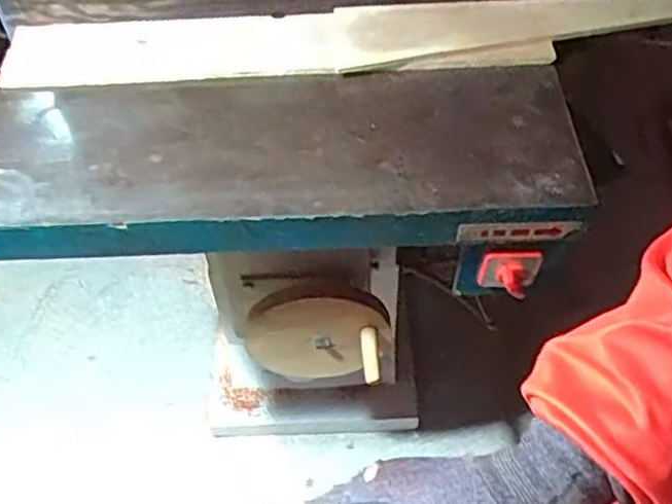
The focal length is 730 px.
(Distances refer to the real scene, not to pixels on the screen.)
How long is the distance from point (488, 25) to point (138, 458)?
1.037 meters

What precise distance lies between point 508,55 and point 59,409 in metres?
1.117

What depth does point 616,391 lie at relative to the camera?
342 millimetres

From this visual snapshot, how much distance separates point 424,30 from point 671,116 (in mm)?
1323

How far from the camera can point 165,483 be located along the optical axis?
4.586ft

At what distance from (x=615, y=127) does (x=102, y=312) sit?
131.5 cm

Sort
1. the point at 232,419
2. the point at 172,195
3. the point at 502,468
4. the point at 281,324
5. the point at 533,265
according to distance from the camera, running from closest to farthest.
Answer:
the point at 502,468, the point at 172,195, the point at 533,265, the point at 281,324, the point at 232,419

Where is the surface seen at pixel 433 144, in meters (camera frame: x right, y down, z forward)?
(0.102, -0.112, 0.763)

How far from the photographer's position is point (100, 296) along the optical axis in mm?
1598

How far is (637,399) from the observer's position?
1.103 ft

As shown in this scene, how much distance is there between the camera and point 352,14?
0.877 metres

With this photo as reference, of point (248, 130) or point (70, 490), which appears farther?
point (70, 490)

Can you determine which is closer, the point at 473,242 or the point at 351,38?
the point at 473,242

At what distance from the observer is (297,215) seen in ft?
2.331

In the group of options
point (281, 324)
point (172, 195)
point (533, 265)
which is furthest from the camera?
point (281, 324)

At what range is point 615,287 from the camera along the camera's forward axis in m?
1.899

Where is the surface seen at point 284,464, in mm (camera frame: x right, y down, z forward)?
(-96, 395, 1365)

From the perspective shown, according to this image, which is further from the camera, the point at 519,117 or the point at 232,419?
the point at 232,419

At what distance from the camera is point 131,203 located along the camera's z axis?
0.714 m

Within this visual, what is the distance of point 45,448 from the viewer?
143.9 cm

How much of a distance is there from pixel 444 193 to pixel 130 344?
1.018m

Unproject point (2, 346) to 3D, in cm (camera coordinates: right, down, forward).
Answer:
(-68.7, 19.4, 151.3)

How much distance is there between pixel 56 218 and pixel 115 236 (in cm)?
5.9
